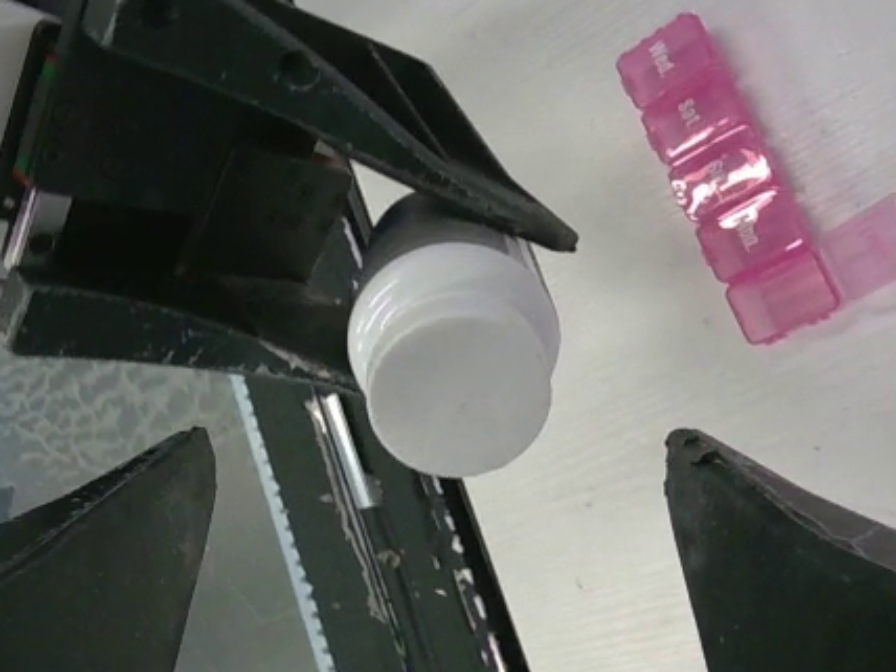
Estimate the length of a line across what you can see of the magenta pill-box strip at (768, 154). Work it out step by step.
Actual size ≈ 13.4 cm
Edges: (694, 15), (845, 300)
Size in the image = √((845 − 694)² + (300 − 15)²) = 323 px
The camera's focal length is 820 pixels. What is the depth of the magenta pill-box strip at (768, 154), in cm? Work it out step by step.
Distance from the camera = focal length × actual size ÷ size in the image = 820 × 13.4 ÷ 323 = 34.0 cm
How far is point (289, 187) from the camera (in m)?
0.237
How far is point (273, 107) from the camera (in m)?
0.187
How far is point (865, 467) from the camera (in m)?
0.325
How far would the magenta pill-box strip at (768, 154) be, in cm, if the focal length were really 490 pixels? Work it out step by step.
Distance from the camera = focal length × actual size ÷ size in the image = 490 × 13.4 ÷ 323 = 20.3 cm
